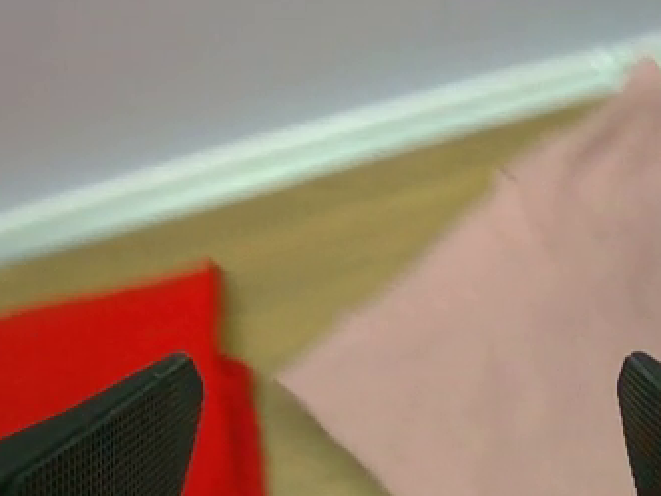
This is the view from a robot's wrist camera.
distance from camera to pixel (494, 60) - 20.0 in.
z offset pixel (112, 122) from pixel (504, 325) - 2.7 in.
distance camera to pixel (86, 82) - 18.4 in.
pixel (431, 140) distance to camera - 19.9 in.
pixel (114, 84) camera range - 18.6 in.
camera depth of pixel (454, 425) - 16.0 in.
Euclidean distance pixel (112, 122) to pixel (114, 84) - 1.3 in.
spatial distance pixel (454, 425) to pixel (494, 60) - 9.6 in.
